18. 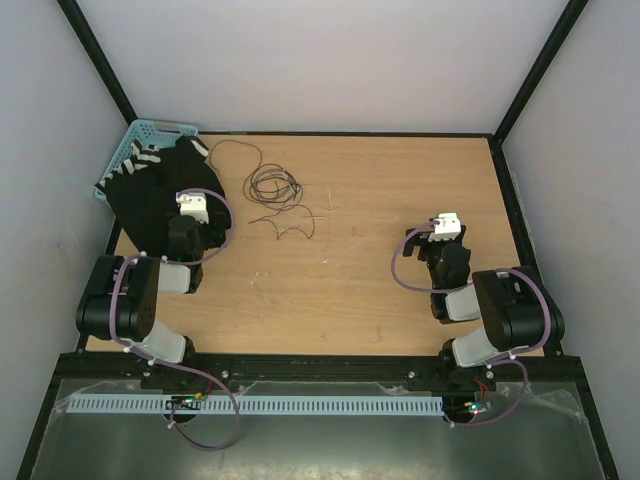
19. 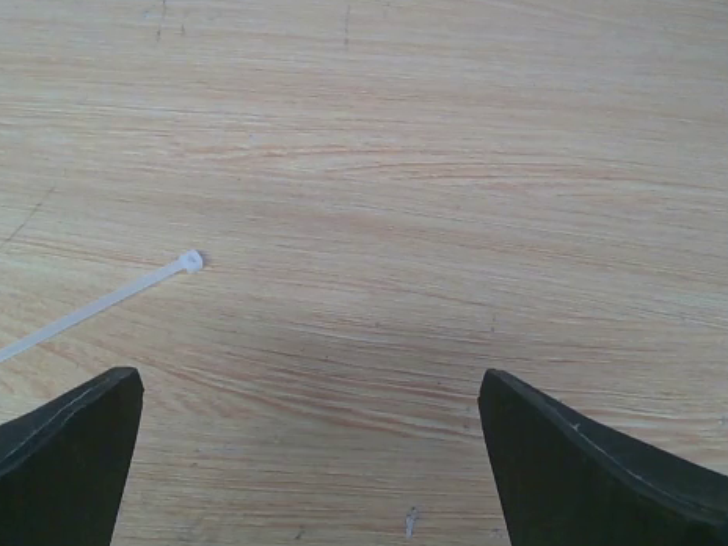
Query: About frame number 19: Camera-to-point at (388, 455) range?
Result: 21.1cm
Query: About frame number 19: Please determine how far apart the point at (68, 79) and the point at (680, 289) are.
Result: 30.2cm
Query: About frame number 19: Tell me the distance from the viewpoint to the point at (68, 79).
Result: 30.3cm
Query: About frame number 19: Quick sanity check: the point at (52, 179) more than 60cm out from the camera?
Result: No
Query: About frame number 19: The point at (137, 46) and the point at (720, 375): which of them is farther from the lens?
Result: The point at (137, 46)
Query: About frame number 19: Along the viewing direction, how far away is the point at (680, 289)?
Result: 26.6cm
